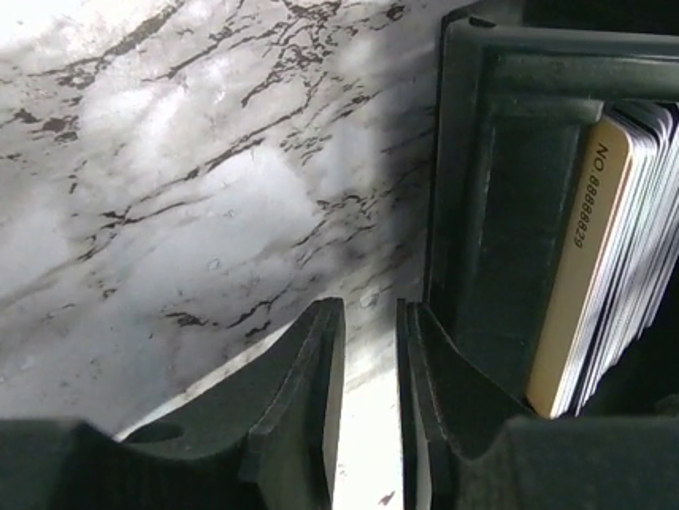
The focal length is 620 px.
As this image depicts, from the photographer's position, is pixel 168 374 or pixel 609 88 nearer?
pixel 609 88

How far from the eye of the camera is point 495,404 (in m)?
0.08

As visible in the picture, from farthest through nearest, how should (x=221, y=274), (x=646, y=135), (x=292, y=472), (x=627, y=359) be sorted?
(x=627, y=359) → (x=221, y=274) → (x=646, y=135) → (x=292, y=472)

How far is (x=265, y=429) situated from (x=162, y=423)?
0.01 m

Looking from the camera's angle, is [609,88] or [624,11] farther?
[624,11]

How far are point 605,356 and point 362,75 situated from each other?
0.325ft

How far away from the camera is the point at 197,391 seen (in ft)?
0.47

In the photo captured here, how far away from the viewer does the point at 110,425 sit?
0.433ft

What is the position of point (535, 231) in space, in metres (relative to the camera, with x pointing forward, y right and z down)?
(0.123, 0.040, -0.005)

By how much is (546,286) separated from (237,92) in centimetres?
7.6

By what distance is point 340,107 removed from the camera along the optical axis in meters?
0.13

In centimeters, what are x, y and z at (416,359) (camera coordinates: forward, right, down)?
(10.5, 1.3, 1.8)

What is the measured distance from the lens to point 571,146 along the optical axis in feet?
0.36

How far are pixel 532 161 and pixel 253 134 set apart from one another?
5.2cm

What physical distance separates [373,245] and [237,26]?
7.3 centimetres

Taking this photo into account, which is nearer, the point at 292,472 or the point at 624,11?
the point at 292,472

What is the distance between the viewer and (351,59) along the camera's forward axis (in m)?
0.13

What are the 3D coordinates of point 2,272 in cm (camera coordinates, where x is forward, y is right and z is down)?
(10.0, -5.1, 0.3)

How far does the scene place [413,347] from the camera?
0.11 metres

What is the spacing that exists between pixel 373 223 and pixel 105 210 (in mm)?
70

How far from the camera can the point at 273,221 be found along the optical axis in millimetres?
134

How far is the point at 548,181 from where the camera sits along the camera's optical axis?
0.378 feet

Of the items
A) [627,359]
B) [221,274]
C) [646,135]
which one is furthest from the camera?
[627,359]
